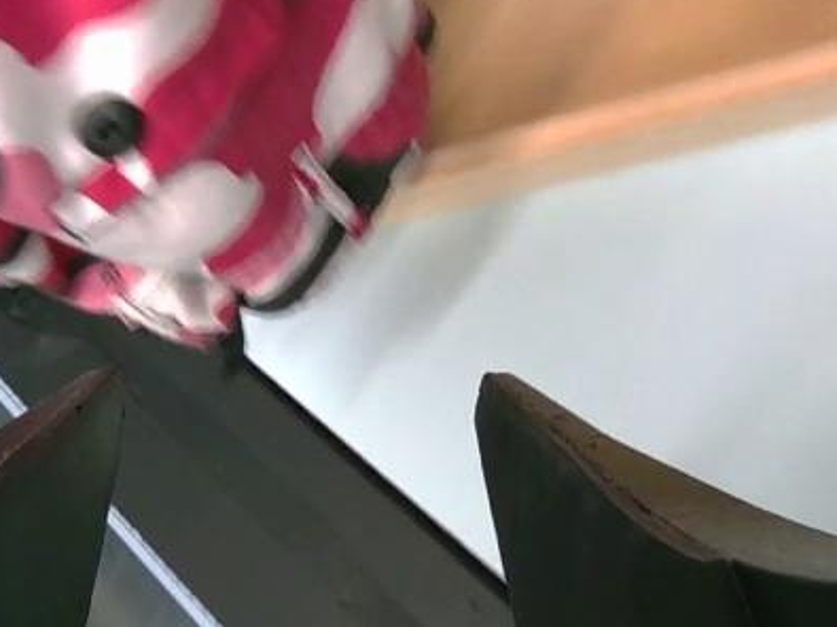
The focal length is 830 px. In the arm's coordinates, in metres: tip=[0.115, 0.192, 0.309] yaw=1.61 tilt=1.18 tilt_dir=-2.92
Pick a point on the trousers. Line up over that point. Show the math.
Trousers: at (41, 15)
Where the gripper would land: (546, 463)
Gap right in the picture ≈ -0.063 m
Gap up in the picture ≈ 0.090 m
Picture right, in the arm's axes = (cos(yaw), sin(yaw)) = (cos(1.61), sin(1.61)) = (-0.039, 0.999)
Picture up, in the arm's axes = (-sin(yaw), cos(yaw)) = (-0.999, -0.039)
Move = gap right × picture right + gap up × picture up = -0.063 × (-0.039, 0.999) + 0.090 × (-0.999, -0.039) = (-0.087, -0.066) m
Goal = tip + move = (0.115, 0.192) + (-0.087, -0.066) = (0.028, 0.126) m
Length of the move = √((-0.087)² + (-0.066)²) = 0.109 m
Lined up before the move (within 0.02 m)? 0.109 ≥ 0.02, so no
